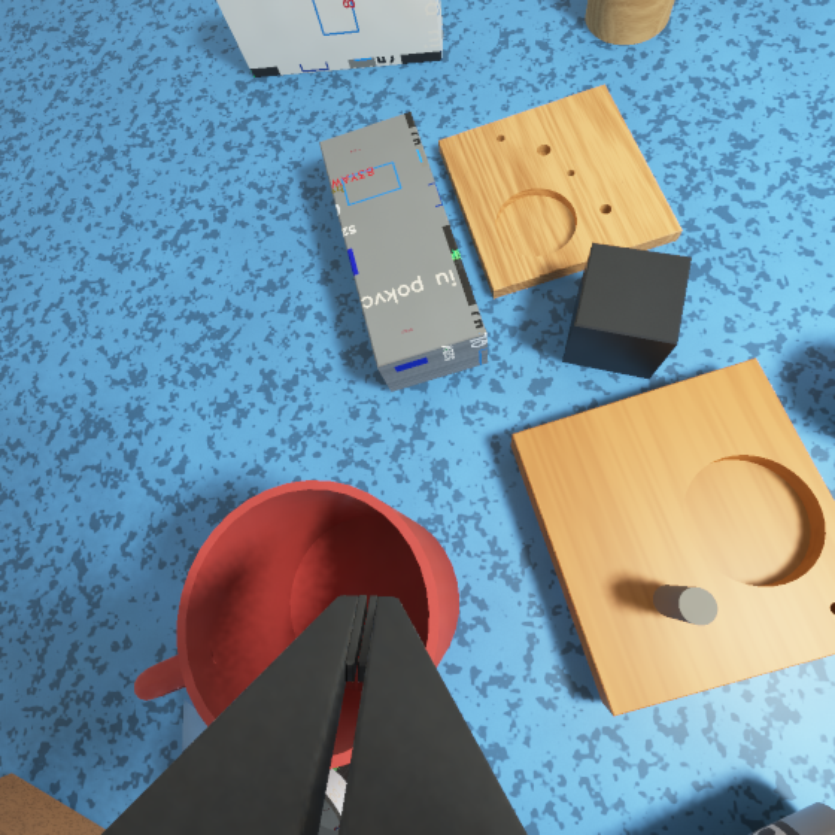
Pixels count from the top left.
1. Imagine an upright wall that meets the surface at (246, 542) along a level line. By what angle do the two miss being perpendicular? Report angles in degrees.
Around 90 degrees.
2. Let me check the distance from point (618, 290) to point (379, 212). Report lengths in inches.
Around 5 inches.
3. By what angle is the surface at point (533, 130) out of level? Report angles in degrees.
Around 0 degrees.
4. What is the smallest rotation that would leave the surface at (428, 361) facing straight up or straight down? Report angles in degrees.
Around 90 degrees.
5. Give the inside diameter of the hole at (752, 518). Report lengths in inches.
Around 2 inches.
